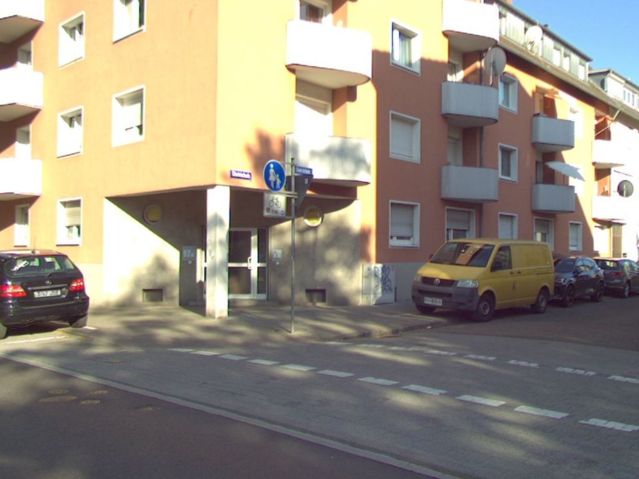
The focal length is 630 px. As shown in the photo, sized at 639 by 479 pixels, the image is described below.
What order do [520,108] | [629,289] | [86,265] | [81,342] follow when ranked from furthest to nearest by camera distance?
[520,108] > [629,289] > [86,265] > [81,342]

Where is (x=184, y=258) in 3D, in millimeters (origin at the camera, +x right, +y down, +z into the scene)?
(-3745, 516, 17410)

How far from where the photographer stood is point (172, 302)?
1741 cm

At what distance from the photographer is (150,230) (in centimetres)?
1745

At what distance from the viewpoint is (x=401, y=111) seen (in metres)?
19.1

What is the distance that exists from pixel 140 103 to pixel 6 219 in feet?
29.1

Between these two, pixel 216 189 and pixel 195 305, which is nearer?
pixel 216 189

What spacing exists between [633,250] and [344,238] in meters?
25.4

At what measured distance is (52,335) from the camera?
41.0ft

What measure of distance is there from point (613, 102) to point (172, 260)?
26.3 meters

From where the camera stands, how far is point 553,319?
611 inches

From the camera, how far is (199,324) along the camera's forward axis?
44.3 feet

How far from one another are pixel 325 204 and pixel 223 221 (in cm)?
423

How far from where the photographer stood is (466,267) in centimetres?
1502

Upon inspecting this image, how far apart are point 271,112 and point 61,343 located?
6.95 meters

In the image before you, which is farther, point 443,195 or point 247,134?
point 443,195

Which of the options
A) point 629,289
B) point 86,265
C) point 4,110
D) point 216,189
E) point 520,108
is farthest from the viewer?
point 520,108

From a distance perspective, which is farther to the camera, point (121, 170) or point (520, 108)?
point (520, 108)

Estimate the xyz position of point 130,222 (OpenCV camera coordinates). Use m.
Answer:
(-5.23, -0.46, 17.45)

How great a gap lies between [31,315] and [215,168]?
15.5 ft

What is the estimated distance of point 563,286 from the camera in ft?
62.1

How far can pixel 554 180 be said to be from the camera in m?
27.7

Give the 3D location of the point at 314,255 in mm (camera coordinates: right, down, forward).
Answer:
(-127, 434, 17523)
